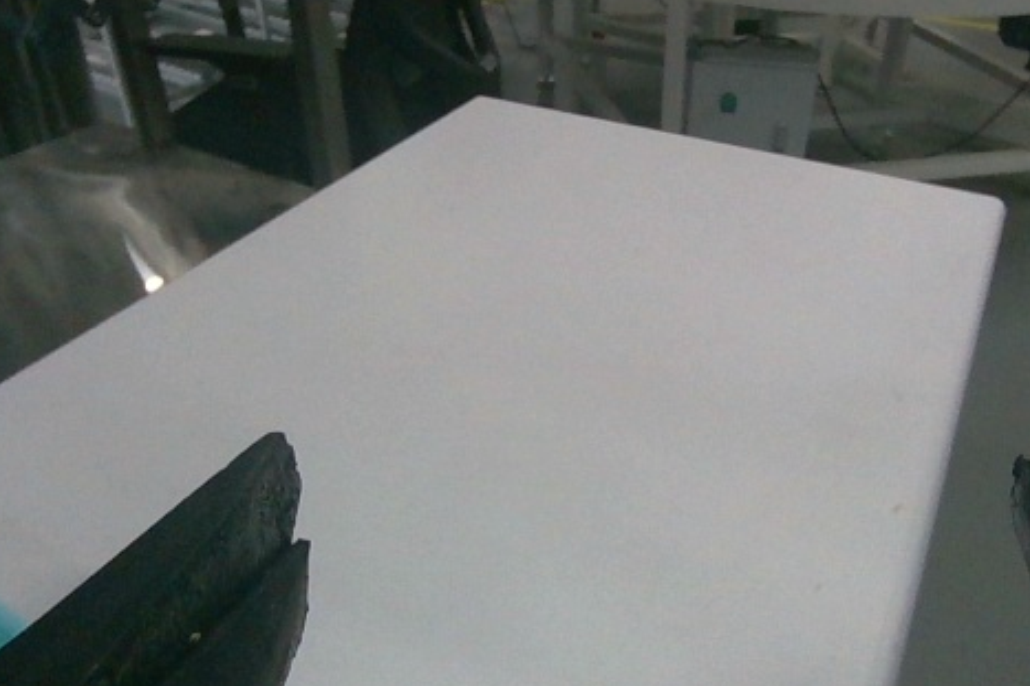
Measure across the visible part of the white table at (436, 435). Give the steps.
Real size ≈ 49.5 cm
Opposite edges: (44, 359), (932, 533)
Size in the image = √((932 - 44)² + (533 - 359)²) = 905 px
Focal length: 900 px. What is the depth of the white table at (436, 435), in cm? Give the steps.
Depth = focal length · real size / size in the image = 900 · 49.5 / 905 = 49.2 cm
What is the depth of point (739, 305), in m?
0.579
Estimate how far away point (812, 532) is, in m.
0.414
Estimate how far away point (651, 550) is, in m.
0.406
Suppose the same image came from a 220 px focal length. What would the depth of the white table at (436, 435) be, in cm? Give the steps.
Depth = focal length · real size / size in the image = 220 · 49.5 / 905 = 12.0 cm
